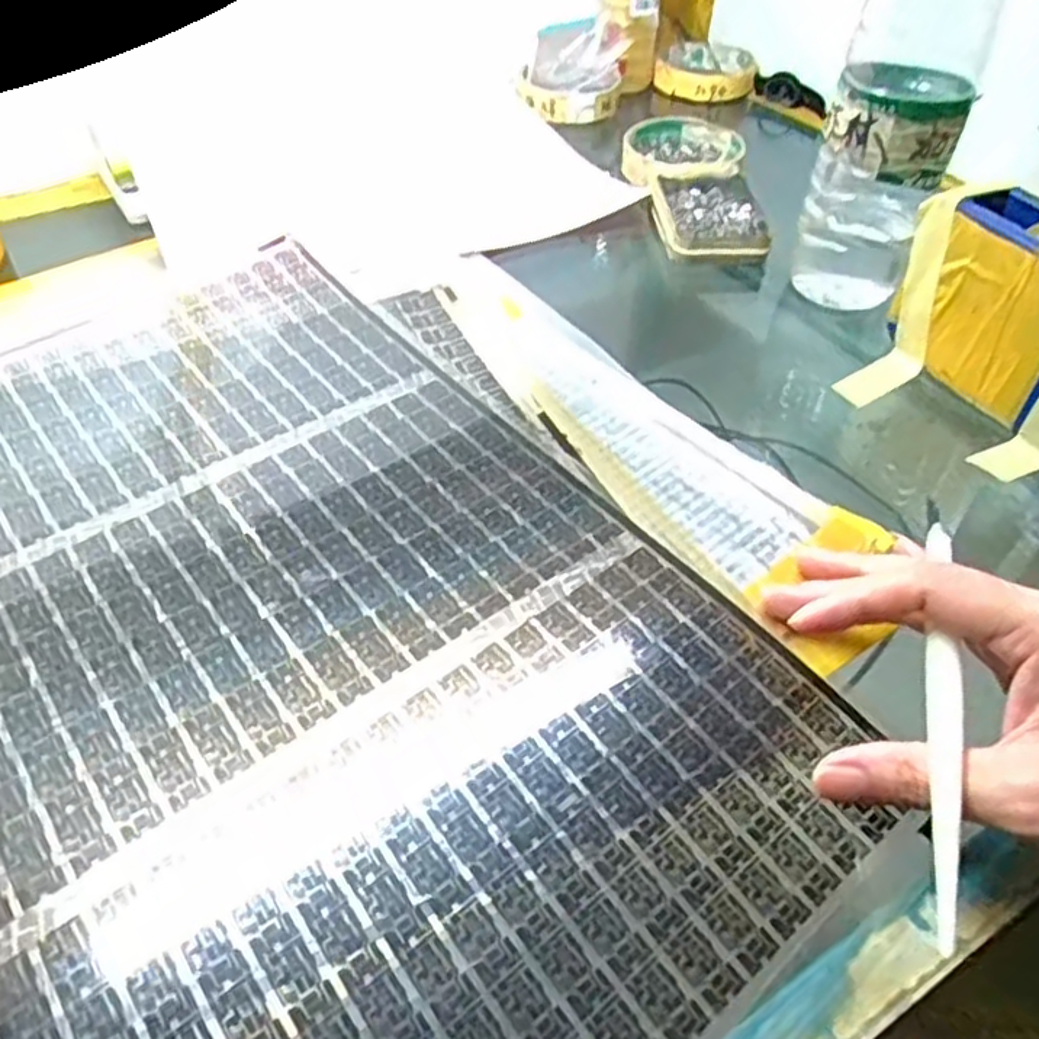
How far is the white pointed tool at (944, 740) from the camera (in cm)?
26.0
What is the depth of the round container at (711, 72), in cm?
74.4
